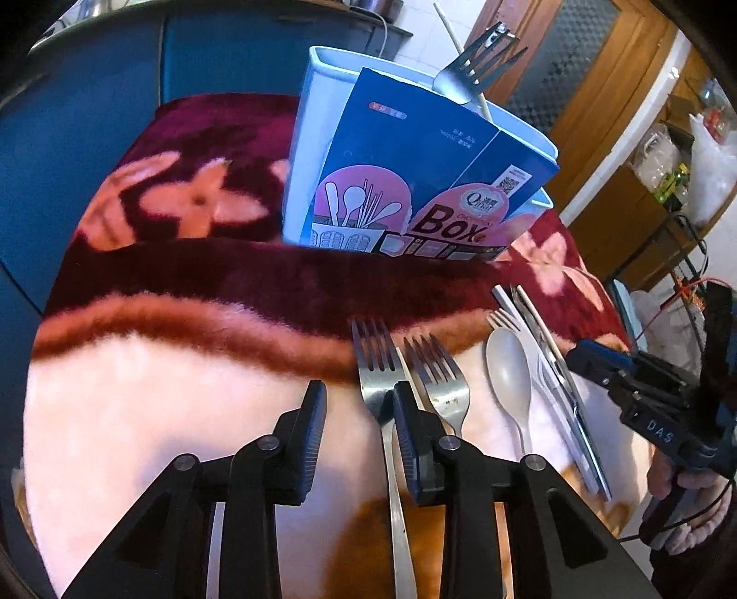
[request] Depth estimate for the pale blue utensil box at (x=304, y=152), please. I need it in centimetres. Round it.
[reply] It's roughly 12cm from the lens.
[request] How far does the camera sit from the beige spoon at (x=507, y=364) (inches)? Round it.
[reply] I'd estimate 6in.
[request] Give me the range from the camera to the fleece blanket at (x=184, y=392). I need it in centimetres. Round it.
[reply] About 11cm.
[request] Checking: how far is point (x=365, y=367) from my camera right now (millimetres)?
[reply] I'd say 130mm.
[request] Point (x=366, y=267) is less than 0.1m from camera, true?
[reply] No
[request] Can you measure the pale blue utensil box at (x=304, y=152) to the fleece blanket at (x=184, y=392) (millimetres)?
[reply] approx 125mm
